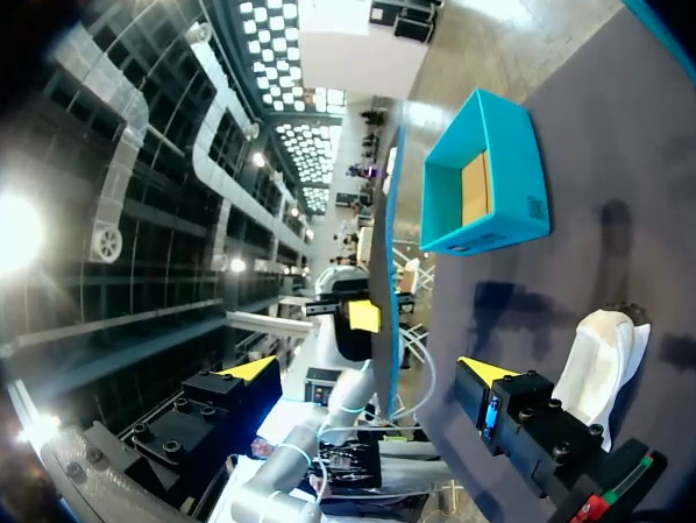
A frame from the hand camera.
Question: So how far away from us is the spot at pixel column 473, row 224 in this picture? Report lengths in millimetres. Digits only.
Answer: 389

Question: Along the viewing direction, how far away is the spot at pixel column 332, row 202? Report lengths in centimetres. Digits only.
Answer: 728.2

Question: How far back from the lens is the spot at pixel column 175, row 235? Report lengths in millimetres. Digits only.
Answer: 4265

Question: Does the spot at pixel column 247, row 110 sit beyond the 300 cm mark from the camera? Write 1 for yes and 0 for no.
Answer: 1

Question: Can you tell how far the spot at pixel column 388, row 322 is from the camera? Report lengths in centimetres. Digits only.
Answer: 18.2

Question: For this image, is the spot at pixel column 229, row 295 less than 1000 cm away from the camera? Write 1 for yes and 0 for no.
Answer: 1

